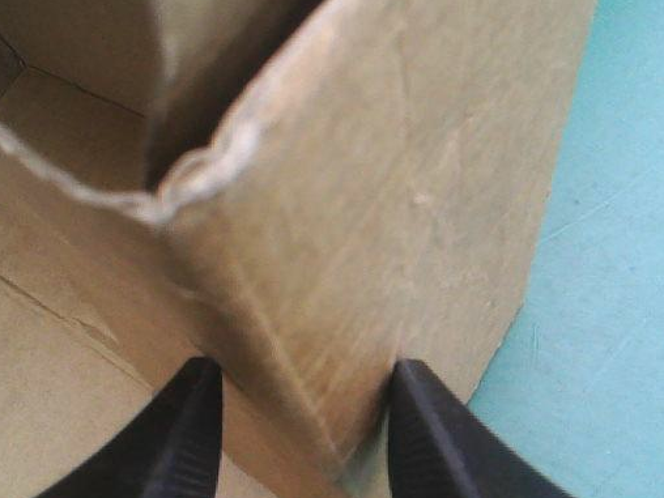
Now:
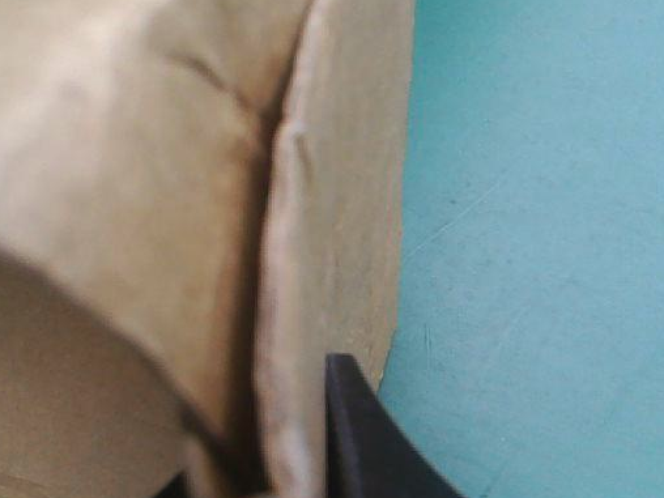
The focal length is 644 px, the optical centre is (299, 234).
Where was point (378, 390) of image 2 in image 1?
[476, 384]
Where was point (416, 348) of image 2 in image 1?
[521, 347]
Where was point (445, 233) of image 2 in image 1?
[564, 233]
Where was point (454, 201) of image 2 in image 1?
[577, 202]
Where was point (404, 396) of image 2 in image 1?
[504, 394]
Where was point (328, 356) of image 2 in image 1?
moved
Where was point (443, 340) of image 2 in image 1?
[552, 342]
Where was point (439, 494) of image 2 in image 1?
on the gripper
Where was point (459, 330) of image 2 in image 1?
[570, 334]
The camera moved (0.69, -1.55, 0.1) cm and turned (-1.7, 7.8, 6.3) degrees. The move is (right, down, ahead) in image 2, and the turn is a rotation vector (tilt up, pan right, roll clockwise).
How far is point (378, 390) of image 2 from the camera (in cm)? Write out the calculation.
Match in image 1: (476, 384)
Lens distortion: small
With the camera's turn undone = (476, 384) rotated by (1.7, -7.8, -6.3) degrees = (398, 345)
Shift in y = 345 - 390 = -45 px
Pixels from centre = 345 - 234 = 111 px
Depth = (focal length · move down - pixels from centre · move ahead) / shift = (644 · (-1.55) - 111 · 0.1) / (-45) = (-998.2 - 11.1) / (-45) = -1009.3 / (-45) = 22.4 cm
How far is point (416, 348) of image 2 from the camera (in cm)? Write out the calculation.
Match in image 1: (521, 347)
Lens distortion: small
With the camera's turn undone = (521, 347) rotated by (1.7, -7.8, -6.3) degrees = (436, 304)
Shift in y = 304 - 348 = -44 px
Pixels from centre = 304 - 234 = 70 px
Depth = (focal length · move down - pixels from centre · move ahead) / shift = (644 · (-1.55) - 70 · 0.1) / (-44) = (-998.2 - 7) / (-44) = -1005.2 / (-44) = 22.8 cm
